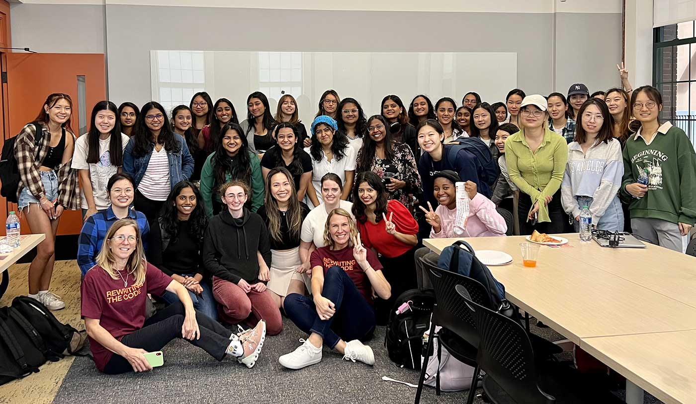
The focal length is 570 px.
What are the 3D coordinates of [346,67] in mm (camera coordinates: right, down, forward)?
(-15, -1578, 6715)

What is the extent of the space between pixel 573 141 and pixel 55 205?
377cm

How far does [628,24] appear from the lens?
6984 mm

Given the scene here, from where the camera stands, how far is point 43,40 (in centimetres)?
618

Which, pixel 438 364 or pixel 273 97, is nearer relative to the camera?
pixel 438 364

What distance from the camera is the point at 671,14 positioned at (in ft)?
21.7

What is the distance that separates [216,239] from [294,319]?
0.87 m

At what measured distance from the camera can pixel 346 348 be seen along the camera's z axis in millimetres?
3215

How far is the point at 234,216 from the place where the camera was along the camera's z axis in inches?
151

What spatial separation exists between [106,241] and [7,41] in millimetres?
4232

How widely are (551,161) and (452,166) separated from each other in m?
0.69

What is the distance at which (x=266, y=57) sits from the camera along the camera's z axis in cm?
654

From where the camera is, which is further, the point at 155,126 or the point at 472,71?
the point at 472,71

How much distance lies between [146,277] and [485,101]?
5.02 metres

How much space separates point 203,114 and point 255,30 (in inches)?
70.4

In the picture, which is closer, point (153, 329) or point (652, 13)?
point (153, 329)

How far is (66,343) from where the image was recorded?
130 inches

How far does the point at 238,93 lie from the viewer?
6.54 metres

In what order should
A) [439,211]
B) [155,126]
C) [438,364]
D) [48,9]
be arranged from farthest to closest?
[48,9]
[155,126]
[439,211]
[438,364]

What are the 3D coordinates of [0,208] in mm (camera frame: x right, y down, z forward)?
(-3640, 65, 5996)

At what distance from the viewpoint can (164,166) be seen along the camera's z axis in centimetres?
432

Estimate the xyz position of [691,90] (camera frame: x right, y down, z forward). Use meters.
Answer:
(4.03, -1.31, 6.71)

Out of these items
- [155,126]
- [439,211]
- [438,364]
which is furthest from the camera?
[155,126]
